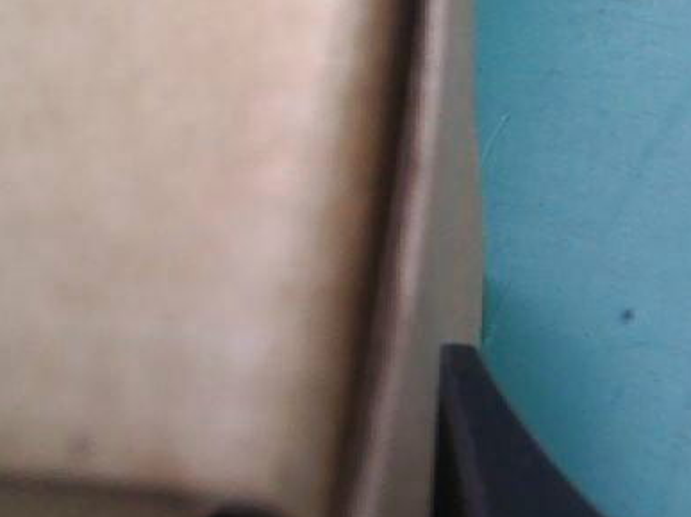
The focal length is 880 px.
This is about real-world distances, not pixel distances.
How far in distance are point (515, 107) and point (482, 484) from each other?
0.515 feet

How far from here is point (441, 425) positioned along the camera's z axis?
0.329 feet

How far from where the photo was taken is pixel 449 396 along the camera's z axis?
104 millimetres

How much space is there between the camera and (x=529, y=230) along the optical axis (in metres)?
0.22

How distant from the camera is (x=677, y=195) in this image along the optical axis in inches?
8.27

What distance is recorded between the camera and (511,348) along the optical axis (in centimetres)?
21.1

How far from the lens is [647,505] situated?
0.19 meters

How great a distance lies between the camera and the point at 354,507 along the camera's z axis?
0.273 feet

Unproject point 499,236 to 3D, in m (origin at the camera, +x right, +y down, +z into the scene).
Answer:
(0.038, -0.006, 0.219)

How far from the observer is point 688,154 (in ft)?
0.69

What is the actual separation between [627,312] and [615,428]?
2.7 centimetres

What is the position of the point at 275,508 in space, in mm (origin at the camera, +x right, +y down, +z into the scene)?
(-6, 22, 83)

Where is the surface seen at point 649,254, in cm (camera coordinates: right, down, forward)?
(7.2, -0.1, 20.8)

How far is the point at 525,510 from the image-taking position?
8.2 cm
